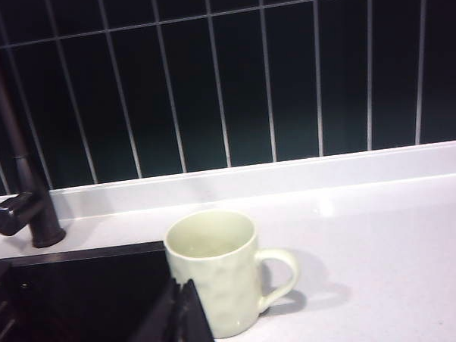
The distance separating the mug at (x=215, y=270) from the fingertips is 0.203 metres.
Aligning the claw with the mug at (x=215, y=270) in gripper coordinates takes 0.004 metres right and 0.150 metres down.
